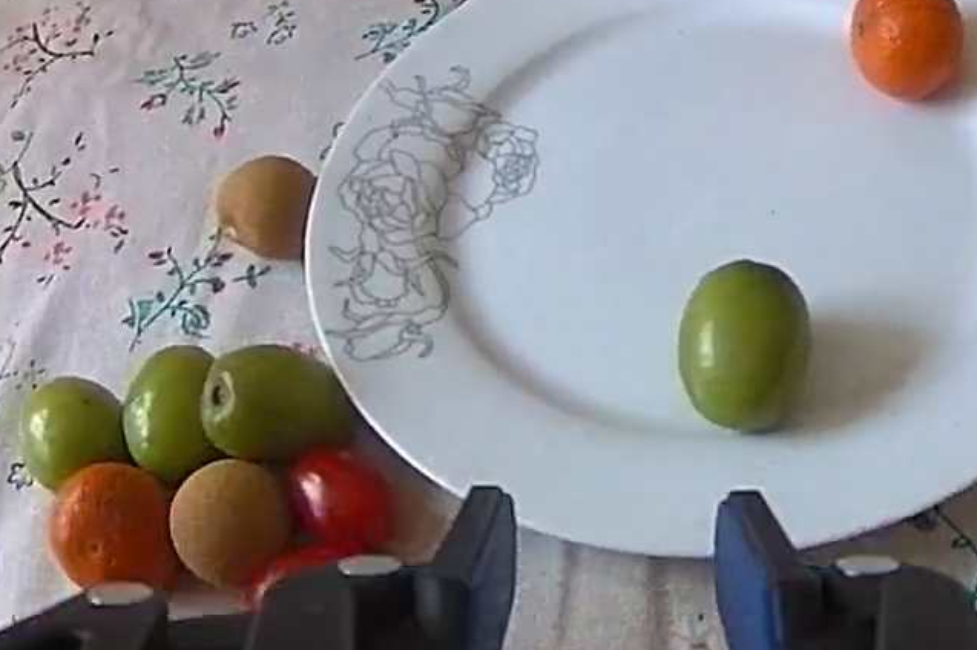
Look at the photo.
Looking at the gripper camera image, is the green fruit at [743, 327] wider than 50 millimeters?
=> No.
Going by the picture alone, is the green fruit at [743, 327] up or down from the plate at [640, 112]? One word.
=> down
